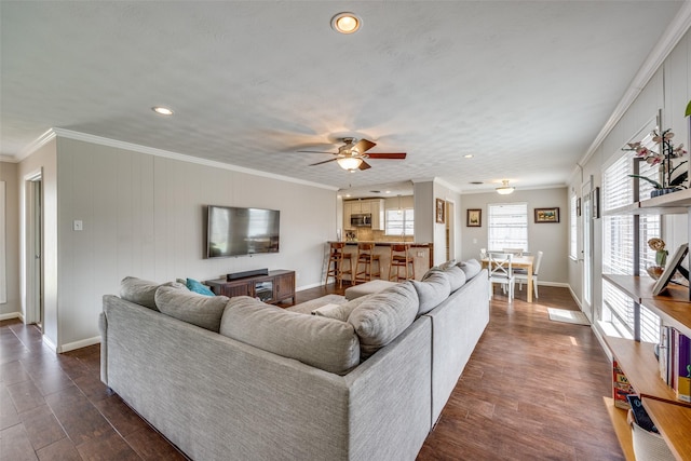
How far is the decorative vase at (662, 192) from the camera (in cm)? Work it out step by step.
Opposite edges: (650, 194), (678, 188)
True size ≈ 12.2 cm
Size in pixels = √((678 − 650)² + (194 − 188)²) = 29 px
Focal length ≈ 290 px
Depth = focal length × true size / size in pixels = 290 × 12.2 / 29 = 122.0 cm
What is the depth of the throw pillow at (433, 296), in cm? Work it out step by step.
Opposite edges: (439, 272), (419, 315)
True size ≈ 33.3 cm
Size in pixels = √((439 − 419)² + (315 − 272)²) = 47 px
Depth = focal length × true size / size in pixels = 290 × 33.3 / 47 = 205.5 cm
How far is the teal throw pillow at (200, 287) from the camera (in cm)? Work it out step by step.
Opposite edges: (185, 284), (215, 294)
True size ≈ 28.4 cm
Size in pixels = √((215 − 185)² + (294 − 284)²) = 32 px
Depth = focal length × true size / size in pixels = 290 × 28.4 / 32 = 257.4 cm
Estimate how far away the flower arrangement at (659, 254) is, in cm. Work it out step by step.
Opposite edges: (652, 237), (664, 267)
True size ≈ 14.7 cm
Size in pixels = √((664 − 652)² + (267 − 237)²) = 32 px
Depth = focal length × true size / size in pixels = 290 × 14.7 / 32 = 133.2 cm
